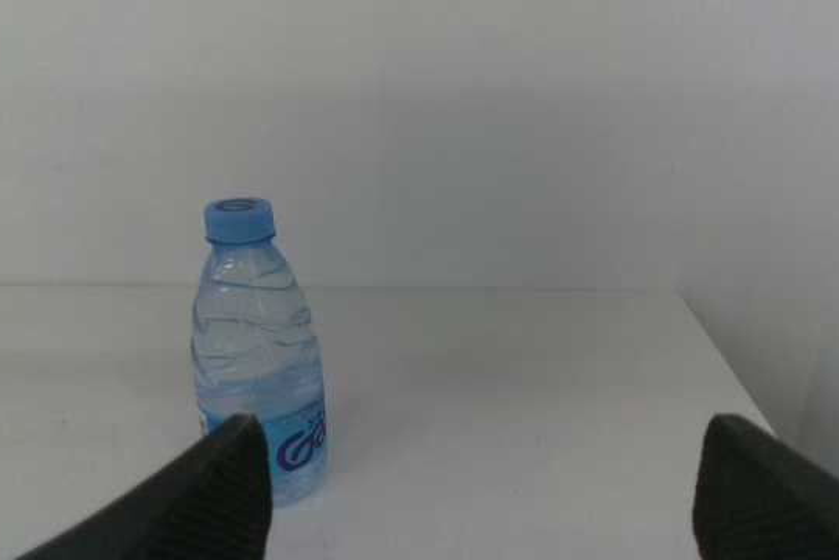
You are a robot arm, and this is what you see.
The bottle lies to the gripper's left.
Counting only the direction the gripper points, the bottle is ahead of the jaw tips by 21.0 cm.
